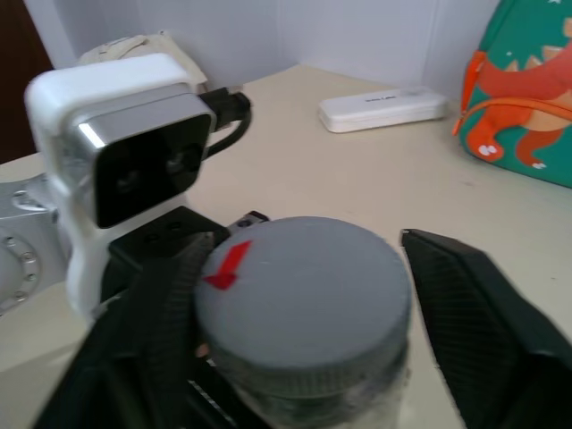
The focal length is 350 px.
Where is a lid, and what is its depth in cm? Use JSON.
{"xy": [304, 304], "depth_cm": 7.7}
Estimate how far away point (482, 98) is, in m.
0.438
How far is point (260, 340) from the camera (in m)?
0.072
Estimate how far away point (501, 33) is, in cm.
40.9
